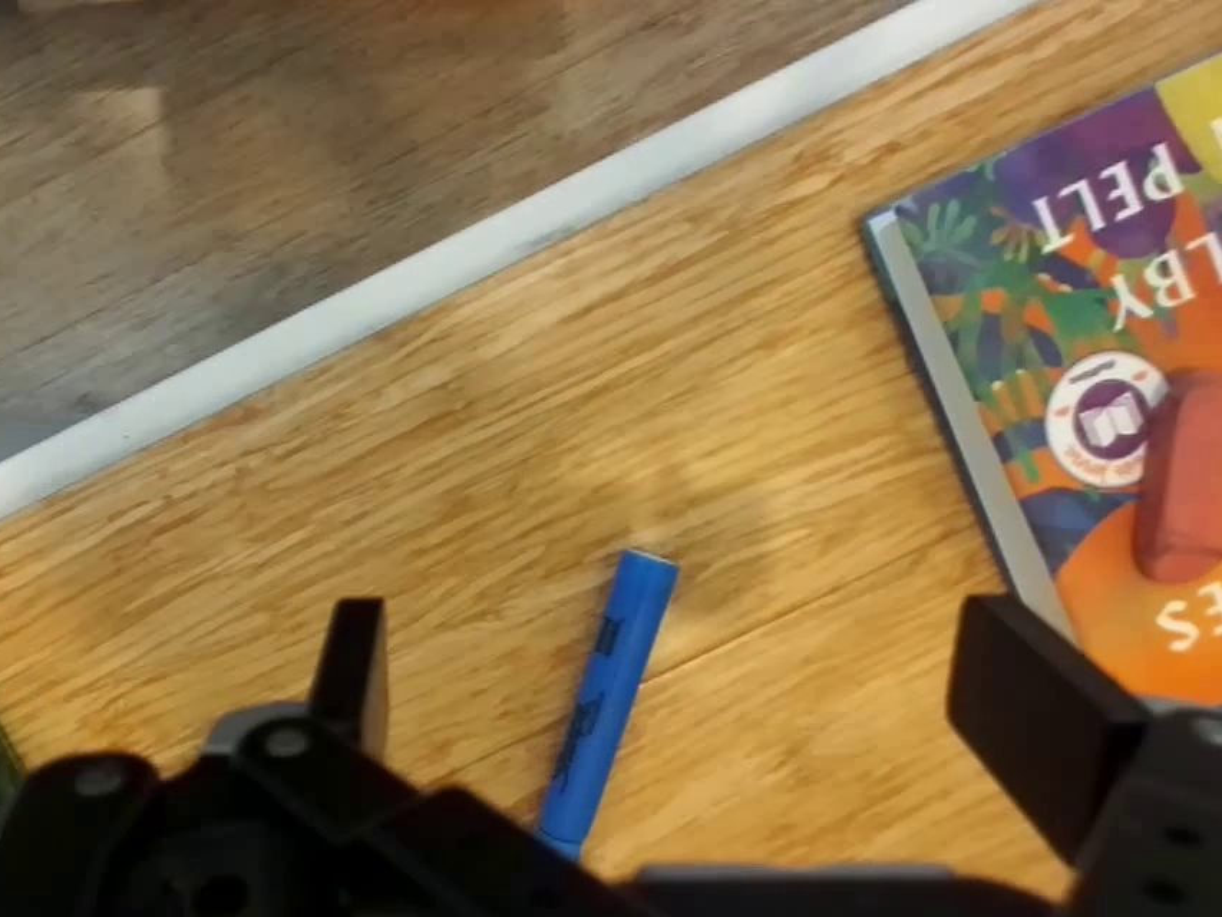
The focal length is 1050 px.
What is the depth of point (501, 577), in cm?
33.6
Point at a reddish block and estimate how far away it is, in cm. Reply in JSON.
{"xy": [1192, 478], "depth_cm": 28.7}
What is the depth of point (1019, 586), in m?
0.323
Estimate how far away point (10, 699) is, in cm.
34.0
